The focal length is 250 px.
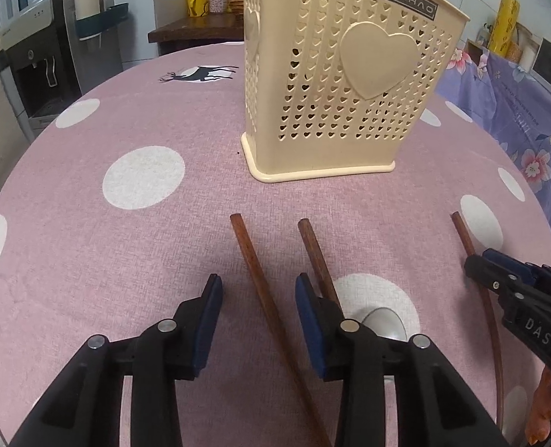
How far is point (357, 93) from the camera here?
12.6 centimetres

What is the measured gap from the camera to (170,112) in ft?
0.721

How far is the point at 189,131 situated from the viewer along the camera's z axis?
203 millimetres

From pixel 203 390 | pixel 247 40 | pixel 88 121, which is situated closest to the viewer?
pixel 203 390

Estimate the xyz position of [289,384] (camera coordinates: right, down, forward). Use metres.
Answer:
(0.008, 0.080, 0.103)

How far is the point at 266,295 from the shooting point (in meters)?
0.129

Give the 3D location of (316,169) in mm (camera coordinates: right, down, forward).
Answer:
(31, -41, 181)

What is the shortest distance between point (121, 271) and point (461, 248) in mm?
253

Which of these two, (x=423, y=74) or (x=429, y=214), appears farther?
(x=429, y=214)

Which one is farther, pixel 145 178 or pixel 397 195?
pixel 397 195

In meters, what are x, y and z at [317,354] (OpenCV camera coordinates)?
(0.014, 0.043, 0.072)

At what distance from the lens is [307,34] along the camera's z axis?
8.9 cm

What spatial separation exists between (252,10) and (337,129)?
0.308ft

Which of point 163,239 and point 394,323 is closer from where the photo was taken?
point 394,323

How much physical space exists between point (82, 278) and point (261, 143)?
5.73 inches

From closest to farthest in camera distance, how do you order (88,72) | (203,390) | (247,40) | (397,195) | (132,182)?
(203,390)
(247,40)
(132,182)
(397,195)
(88,72)

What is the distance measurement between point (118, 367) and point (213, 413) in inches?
2.33

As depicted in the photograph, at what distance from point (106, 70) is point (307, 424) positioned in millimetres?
973

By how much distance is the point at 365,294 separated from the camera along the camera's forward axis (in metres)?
0.135

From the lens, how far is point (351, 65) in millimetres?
108

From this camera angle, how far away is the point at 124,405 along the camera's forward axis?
8.3 centimetres

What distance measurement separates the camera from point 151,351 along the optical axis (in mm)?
61

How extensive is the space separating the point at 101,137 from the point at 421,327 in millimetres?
315
